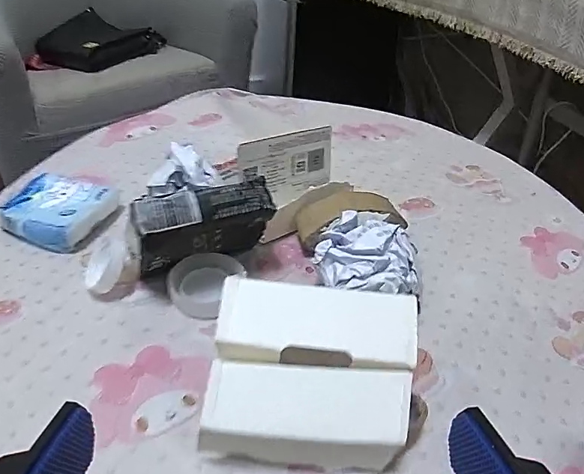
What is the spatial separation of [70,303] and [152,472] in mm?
110

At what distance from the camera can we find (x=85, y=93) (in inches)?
37.22

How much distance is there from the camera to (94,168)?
1.106 ft

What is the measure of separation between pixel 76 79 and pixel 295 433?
43.77 inches

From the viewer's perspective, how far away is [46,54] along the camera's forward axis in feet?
3.70

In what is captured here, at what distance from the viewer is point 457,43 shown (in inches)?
57.08

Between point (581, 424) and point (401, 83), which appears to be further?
point (401, 83)

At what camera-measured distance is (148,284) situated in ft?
0.79

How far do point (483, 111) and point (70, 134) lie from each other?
1.26m

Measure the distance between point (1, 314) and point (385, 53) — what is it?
1733 mm

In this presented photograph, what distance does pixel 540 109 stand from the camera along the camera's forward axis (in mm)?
1075

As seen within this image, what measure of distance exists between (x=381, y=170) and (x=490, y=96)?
4.094 feet

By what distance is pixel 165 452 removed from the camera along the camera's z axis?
163 mm

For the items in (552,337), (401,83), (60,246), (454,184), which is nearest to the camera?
(552,337)

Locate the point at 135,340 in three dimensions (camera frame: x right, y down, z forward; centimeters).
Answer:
(-7.5, 4.9, 20.9)

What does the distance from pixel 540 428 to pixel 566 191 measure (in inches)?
44.75

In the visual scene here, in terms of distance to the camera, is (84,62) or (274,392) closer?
(274,392)

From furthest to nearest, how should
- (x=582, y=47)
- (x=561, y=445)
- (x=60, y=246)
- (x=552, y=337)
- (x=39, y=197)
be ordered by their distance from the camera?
1. (x=582, y=47)
2. (x=39, y=197)
3. (x=60, y=246)
4. (x=552, y=337)
5. (x=561, y=445)

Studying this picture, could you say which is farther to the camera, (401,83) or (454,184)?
(401,83)

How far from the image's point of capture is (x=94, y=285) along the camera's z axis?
9.04 inches

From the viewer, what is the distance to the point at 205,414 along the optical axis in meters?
0.14

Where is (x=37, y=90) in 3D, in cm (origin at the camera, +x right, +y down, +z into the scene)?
(-60.8, -37.1, 95.4)

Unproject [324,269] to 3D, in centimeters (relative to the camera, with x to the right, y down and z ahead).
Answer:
(1.6, 1.6, 23.1)
